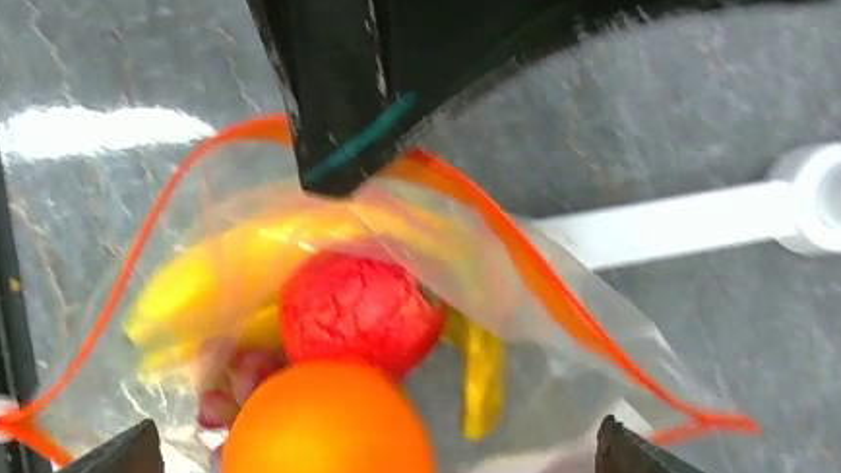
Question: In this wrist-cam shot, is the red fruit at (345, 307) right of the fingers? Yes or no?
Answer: No.

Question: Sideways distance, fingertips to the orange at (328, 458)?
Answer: 1.7 centimeters left.

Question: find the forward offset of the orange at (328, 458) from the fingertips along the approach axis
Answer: Approximately 5.1 centimeters.

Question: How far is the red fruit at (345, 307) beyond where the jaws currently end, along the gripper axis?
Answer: Approximately 12.0 centimeters.

